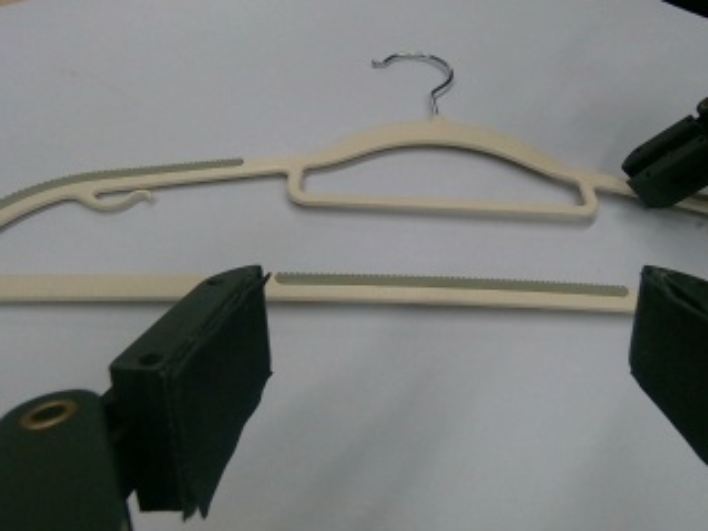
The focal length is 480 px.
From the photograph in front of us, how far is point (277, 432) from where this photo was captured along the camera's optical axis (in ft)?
0.538

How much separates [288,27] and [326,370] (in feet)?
0.860

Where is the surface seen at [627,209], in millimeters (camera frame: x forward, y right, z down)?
(237, 142, -29)

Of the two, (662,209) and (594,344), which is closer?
(594,344)

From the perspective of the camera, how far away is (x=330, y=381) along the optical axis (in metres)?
0.176

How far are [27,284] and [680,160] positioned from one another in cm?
28.8

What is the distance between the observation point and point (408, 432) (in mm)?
164

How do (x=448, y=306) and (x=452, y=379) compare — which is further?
(x=448, y=306)

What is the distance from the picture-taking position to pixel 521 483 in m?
0.154

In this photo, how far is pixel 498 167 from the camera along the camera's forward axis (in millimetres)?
255

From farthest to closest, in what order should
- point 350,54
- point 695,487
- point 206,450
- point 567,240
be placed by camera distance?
1. point 350,54
2. point 567,240
3. point 695,487
4. point 206,450

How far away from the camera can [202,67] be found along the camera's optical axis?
0.991 ft

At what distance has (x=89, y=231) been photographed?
21.7cm

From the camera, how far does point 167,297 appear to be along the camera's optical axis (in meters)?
0.196

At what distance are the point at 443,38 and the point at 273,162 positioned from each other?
17.9 cm

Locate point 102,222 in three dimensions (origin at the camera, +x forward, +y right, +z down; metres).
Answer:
(0.220, -0.109, -0.019)

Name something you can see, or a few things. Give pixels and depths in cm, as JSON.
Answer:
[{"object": "bar", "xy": [441, 286], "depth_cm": 20.3}]

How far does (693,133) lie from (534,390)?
0.152 metres
